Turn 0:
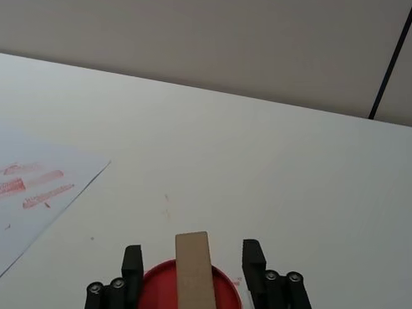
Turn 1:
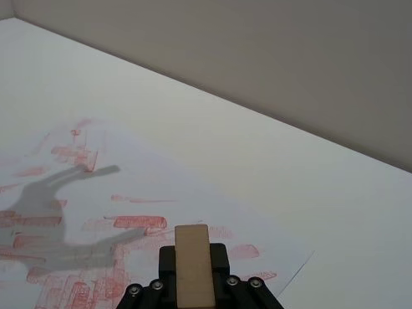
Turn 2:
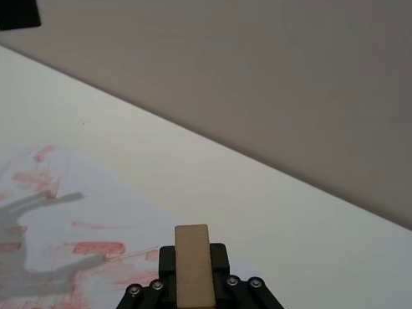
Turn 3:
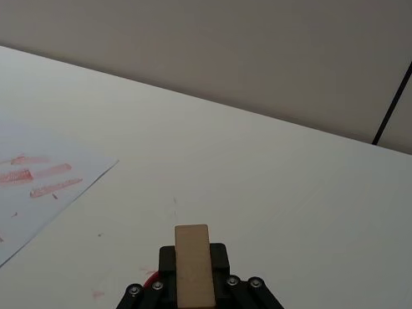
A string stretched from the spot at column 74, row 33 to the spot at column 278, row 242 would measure 36.9 cm.
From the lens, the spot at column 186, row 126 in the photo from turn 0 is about 33.9 cm away.
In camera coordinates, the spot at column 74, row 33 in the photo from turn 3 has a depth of 43.1 cm.
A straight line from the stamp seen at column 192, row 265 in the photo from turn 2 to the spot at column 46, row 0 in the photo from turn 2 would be 54.2 cm long.
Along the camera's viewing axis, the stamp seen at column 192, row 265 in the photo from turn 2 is 15.3 cm out.
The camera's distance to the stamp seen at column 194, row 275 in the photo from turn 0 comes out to 15.0 cm.
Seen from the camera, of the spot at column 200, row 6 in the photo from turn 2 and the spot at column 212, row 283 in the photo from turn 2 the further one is the spot at column 200, row 6 in the photo from turn 2.
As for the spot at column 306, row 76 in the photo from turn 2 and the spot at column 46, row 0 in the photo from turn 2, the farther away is the spot at column 46, row 0 in the photo from turn 2.
